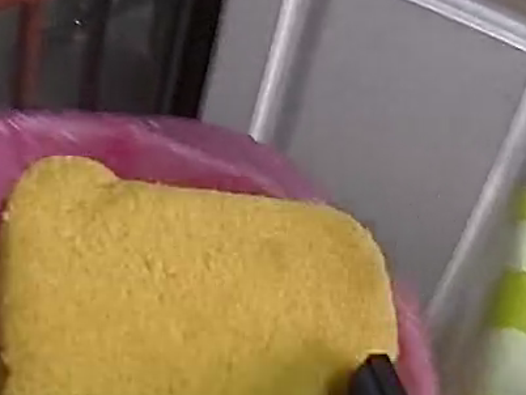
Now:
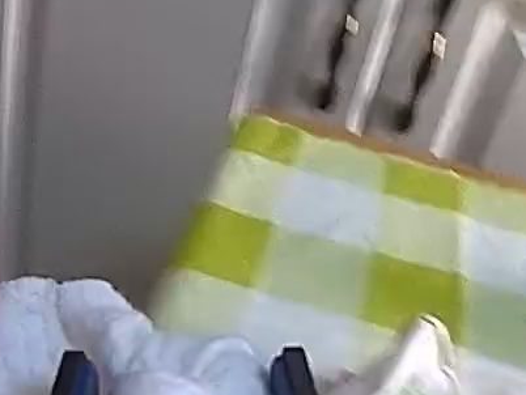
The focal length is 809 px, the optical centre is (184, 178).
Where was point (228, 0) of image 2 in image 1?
[501, 78]
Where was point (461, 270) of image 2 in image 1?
out of view
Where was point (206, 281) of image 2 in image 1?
out of view
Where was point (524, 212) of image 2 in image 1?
out of view
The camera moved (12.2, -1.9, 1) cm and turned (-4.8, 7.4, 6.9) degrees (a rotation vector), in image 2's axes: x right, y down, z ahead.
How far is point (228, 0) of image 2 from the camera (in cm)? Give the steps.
In image 1: (501, 78)
Lens distortion: too large to triangulate
Depth ≈ 60.9 cm
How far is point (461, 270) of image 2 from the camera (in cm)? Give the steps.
In image 1: out of view, so can't triangulate
Depth ≈ 43.2 cm
